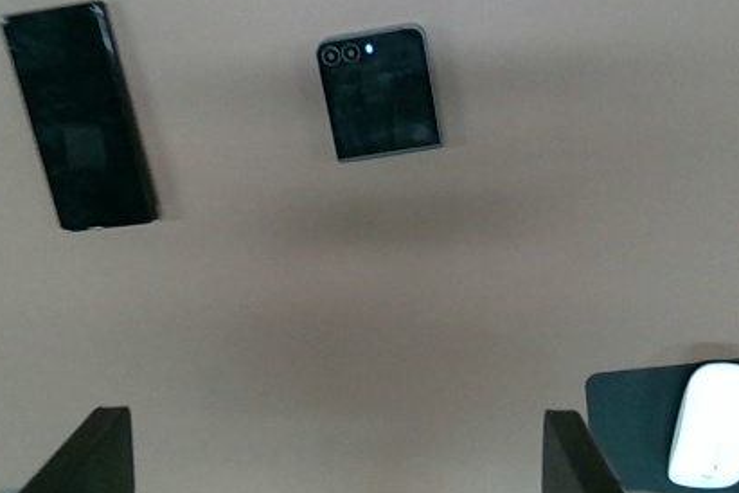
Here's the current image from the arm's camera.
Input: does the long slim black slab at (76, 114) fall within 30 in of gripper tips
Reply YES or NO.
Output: YES
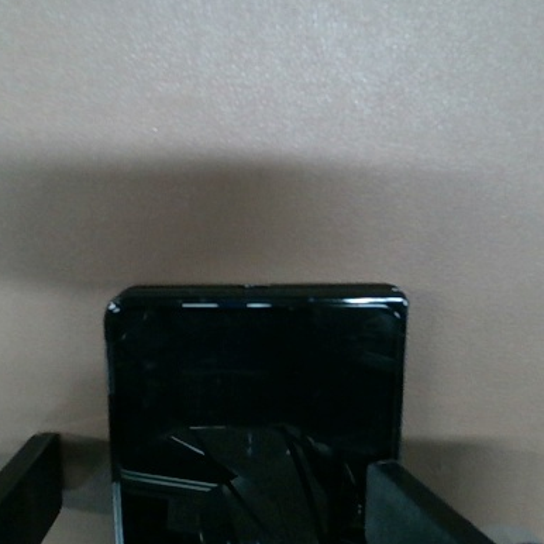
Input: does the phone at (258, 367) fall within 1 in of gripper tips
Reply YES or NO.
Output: NO
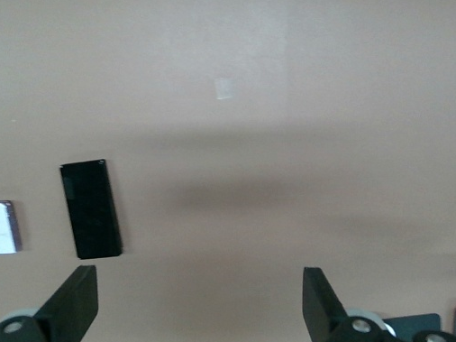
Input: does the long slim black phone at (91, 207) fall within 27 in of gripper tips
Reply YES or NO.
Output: YES
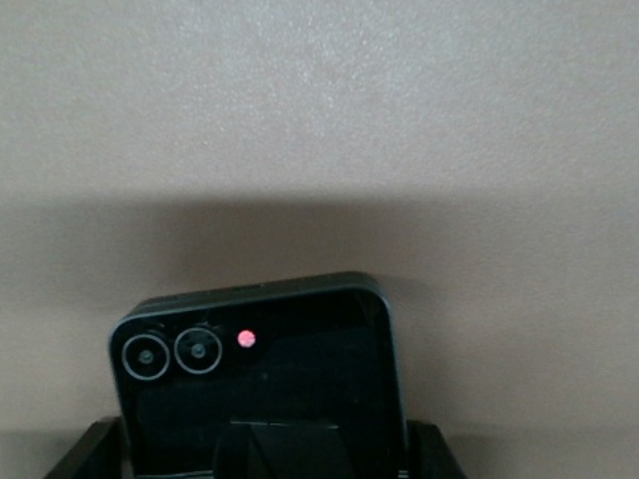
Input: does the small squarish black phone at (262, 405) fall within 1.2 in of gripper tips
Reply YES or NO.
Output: NO
